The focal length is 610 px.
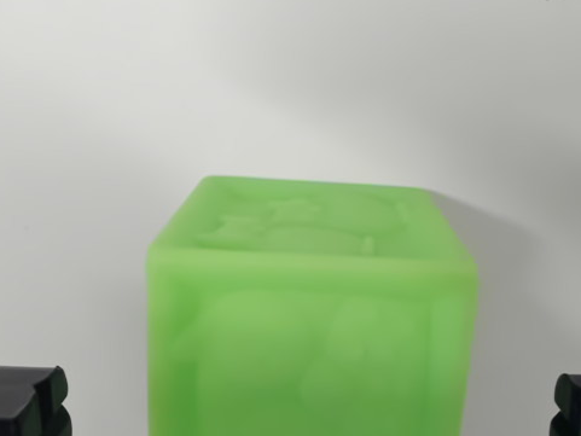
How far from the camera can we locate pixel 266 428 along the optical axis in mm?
100

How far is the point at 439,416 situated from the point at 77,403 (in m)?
0.103

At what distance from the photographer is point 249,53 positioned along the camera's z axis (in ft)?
0.448

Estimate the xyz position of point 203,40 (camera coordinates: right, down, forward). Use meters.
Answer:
(-0.019, -0.039, 0.136)

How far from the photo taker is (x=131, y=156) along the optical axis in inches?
5.67

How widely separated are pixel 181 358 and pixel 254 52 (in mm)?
71

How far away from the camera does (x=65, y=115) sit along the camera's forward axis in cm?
14.2

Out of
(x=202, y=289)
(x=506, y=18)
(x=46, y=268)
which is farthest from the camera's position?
(x=46, y=268)

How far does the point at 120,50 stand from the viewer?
5.42 inches

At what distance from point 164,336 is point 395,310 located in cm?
3.6

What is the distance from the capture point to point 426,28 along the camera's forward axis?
0.133 metres

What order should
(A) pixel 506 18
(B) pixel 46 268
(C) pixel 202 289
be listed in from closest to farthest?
(C) pixel 202 289
(A) pixel 506 18
(B) pixel 46 268

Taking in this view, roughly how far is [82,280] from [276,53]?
0.072 m

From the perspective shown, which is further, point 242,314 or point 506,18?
point 506,18

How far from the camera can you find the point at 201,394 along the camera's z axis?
99 millimetres

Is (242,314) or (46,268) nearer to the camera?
(242,314)

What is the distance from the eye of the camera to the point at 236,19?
0.135m

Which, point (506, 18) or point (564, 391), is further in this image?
point (506, 18)

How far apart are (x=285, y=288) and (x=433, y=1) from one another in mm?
75

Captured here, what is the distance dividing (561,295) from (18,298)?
13.4 centimetres

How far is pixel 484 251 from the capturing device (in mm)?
146

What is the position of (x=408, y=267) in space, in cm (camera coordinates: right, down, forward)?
(1.9, 0.8, 9.6)

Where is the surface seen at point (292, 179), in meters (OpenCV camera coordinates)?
(0.001, -0.009, 0.144)
